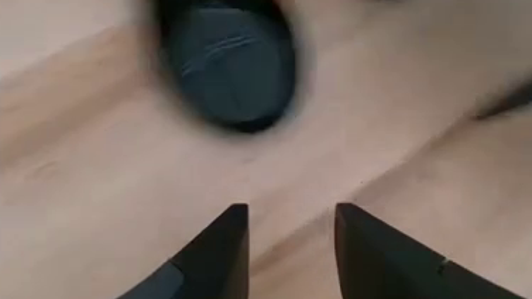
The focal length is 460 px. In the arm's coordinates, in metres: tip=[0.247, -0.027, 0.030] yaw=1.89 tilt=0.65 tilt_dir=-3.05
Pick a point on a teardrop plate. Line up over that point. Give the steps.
Teardrop plate: at (215, 45)
Going straight down, the gripper lands at: (264, 240)
Gap right in the picture: about -0.017 m
Gap up in the picture: about 0.066 m
Picture right, in the arm's axes = (cos(yaw), sin(yaw)) = (cos(1.89), sin(1.89)) = (-0.314, 0.949)
Picture up, in the arm's axes = (-sin(yaw), cos(yaw)) = (-0.949, -0.314)
Move = gap right * picture right + gap up * picture up = -0.017 * (-0.314, 0.949) + 0.066 * (-0.949, -0.314) = (-0.057, -0.037) m
Goal = tip + move = (0.247, -0.027) + (-0.057, -0.037) = (0.190, -0.064) m
Distance to move = sqrt((-0.057)^2 + (-0.037)^2) = 0.068 m
Lined up before the move (within 0.02 m)? 0.068 >= 0.02, so no
